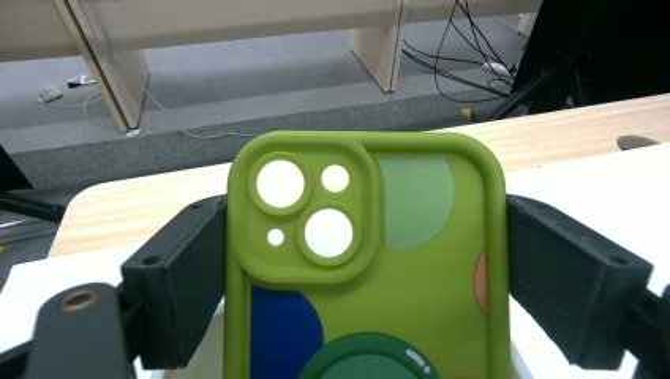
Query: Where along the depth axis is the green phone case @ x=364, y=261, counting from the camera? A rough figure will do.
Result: 9 centimetres.
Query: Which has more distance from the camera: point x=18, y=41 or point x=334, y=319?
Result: Point x=18, y=41.
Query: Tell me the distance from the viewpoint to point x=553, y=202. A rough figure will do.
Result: 28 centimetres.
